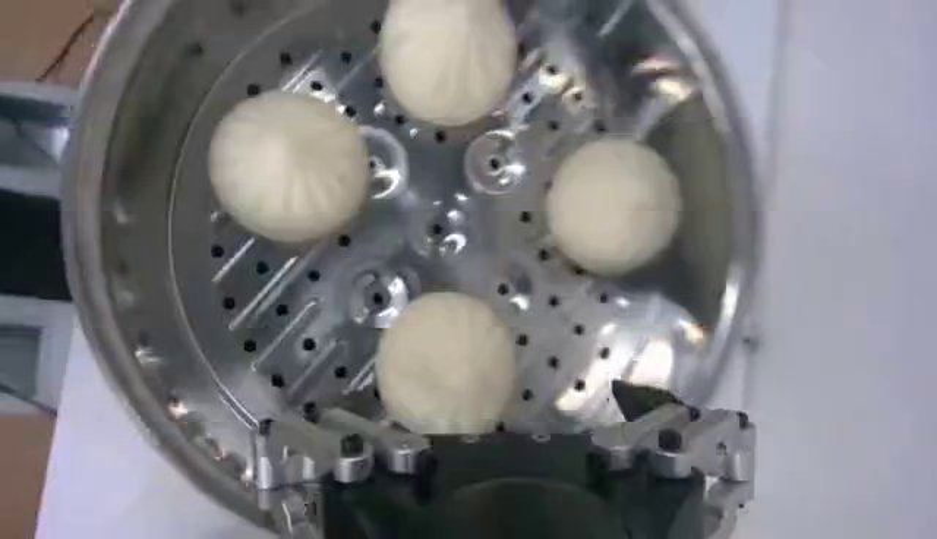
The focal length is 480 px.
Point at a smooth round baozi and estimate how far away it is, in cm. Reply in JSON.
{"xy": [287, 153], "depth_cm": 21.6}
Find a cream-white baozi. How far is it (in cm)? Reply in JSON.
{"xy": [447, 38], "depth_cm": 23.5}
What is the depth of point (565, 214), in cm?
26.3
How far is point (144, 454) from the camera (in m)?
0.374
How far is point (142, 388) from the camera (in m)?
0.182
